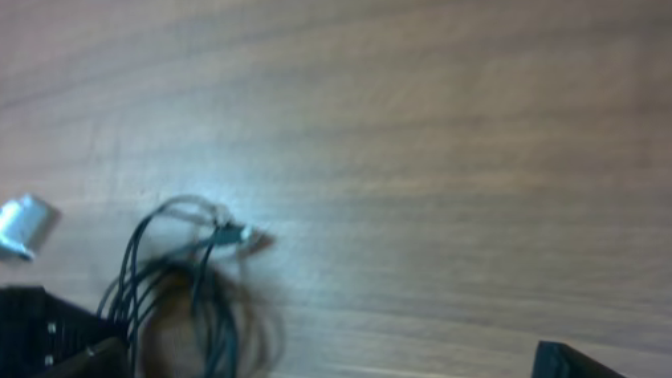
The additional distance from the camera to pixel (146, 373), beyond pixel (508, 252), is 0.075 m.
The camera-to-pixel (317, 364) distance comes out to 0.293 m.
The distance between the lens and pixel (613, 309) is 0.238 m.
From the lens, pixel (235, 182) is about 0.363 m away.
